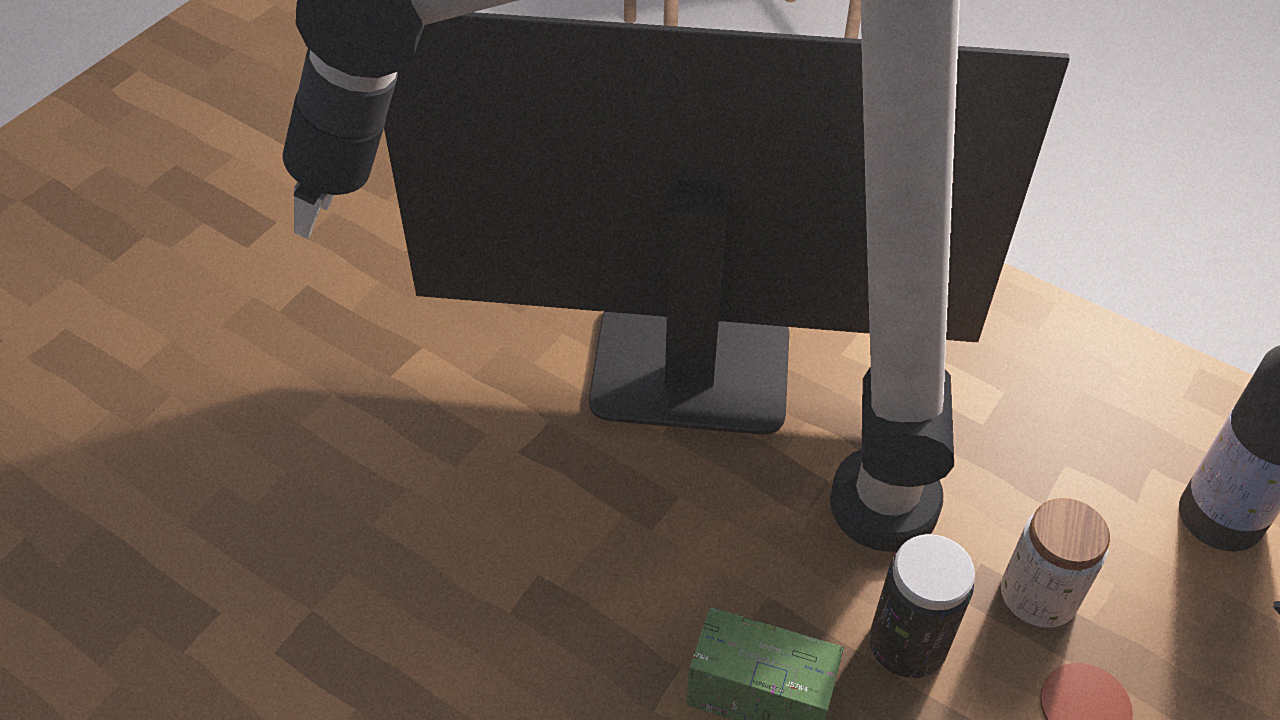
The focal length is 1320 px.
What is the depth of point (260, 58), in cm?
185.0
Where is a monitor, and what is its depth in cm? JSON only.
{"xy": [685, 193], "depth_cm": 128.6}
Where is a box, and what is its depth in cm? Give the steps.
Location: (760, 671)
Edge pixels: (694, 655), (830, 696)
Span in the image = √((830 − 694)² + (696 − 655)²) = 142 px
True span ≈ 12.6 cm
Distance from the camera = focal length × true span ÷ span in the image = 1320 × 12.6 ÷ 142 = 117.1 cm
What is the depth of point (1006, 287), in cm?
158.7
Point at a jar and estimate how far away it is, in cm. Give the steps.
Location: (921, 605)
Edge pixels: (882, 590), (960, 622)
Span in the image = √((960 − 882)² + (622 − 590)²) = 84 px
True span ≈ 7.3 cm
Distance from the camera = focal length × true span ÷ span in the image = 1320 × 7.3 ÷ 84 = 114.7 cm
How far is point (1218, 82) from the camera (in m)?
2.872
